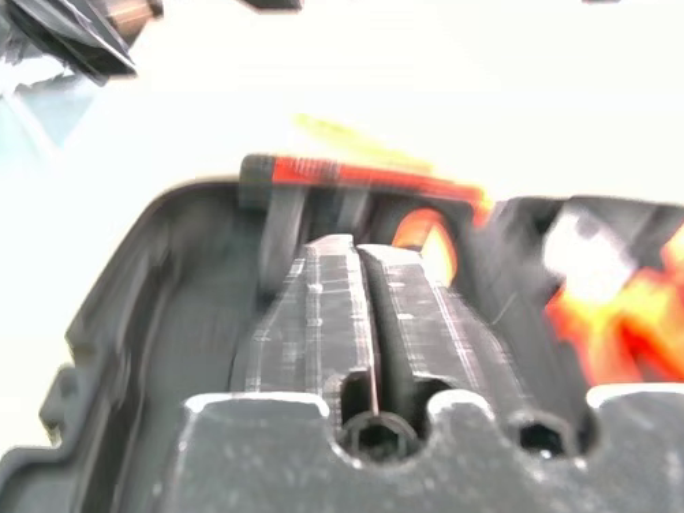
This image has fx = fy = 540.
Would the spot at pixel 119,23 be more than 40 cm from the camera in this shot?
No
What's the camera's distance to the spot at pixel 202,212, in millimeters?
229 mm
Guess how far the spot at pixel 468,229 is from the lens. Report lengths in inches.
9.1 in
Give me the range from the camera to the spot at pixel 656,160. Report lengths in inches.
14.4 in
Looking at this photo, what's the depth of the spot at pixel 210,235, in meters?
0.228 m
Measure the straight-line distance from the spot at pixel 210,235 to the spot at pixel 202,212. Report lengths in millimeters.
11 mm
